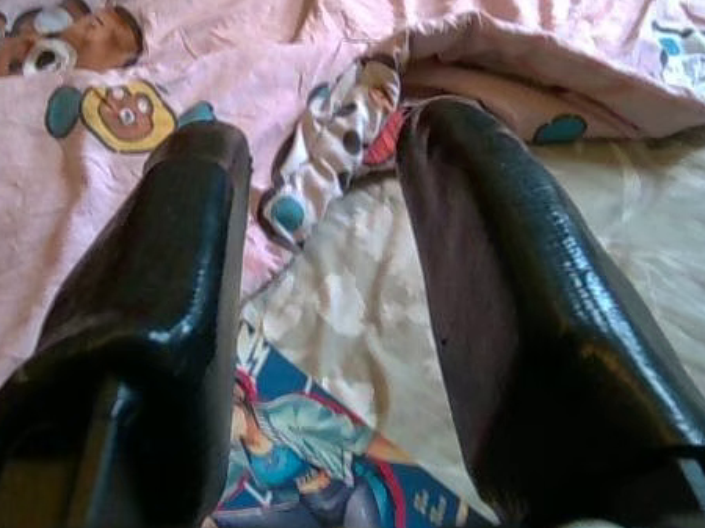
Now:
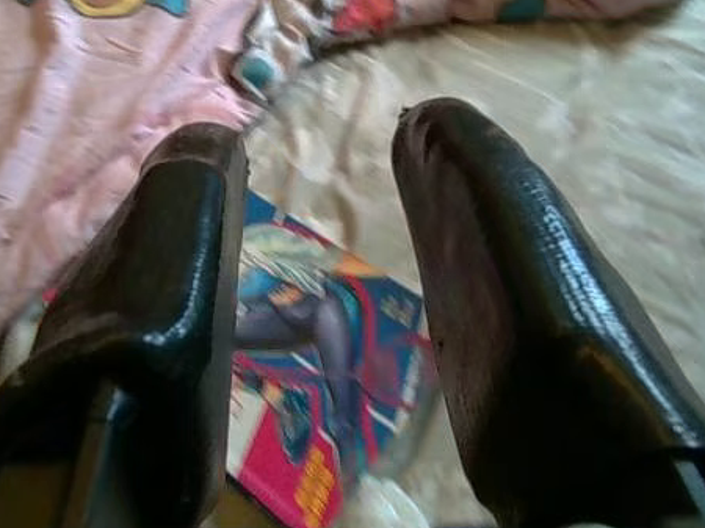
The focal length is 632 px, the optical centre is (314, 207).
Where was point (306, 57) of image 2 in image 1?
[338, 194]
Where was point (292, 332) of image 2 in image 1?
[319, 526]
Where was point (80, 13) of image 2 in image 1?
[112, 149]
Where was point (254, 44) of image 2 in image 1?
[286, 181]
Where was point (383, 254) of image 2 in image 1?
[414, 429]
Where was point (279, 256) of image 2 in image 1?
[307, 432]
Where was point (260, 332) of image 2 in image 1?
[286, 525]
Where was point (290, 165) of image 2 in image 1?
[320, 317]
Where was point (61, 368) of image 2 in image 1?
on the gripper
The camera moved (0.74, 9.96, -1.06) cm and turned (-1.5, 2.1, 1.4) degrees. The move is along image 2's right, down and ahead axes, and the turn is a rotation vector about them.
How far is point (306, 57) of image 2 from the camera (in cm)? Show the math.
Match in image 1: (338, 194)
Lens distortion: small
With the camera's turn undone = (338, 194) rotated by (1.5, -2.1, -1.4) degrees = (314, 177)
Parallax in y = 177 - 57 = 120 px
Pixels from centre = 177 - 207 = -30 px
Depth = (focal length * move down - pixels from centre * move ahead) / parallax = (632 * 9.96 - (-30) * (-1.06)) / 120 = (6294.72 - 31.8) / 120 = 6262.92 / 120 = 52.2 cm
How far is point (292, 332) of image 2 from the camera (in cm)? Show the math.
Match in image 1: (319, 526)
Lens distortion: small
With the camera's turn undone = (319, 526) rotated by (1.5, -2.1, -1.4) degrees = (303, 506)
Parallax in y = 506 - 332 = 174 px
Pixels from centre = 506 - 207 = 299 px
Depth = (focal length * move down - pixels from centre * move ahead) / parallax = (632 * 9.96 - 299 * (-1.06)) / 174 = (6294.72 - (-316.94)) / 174 = 6611.66 / 174 = 38.0 cm
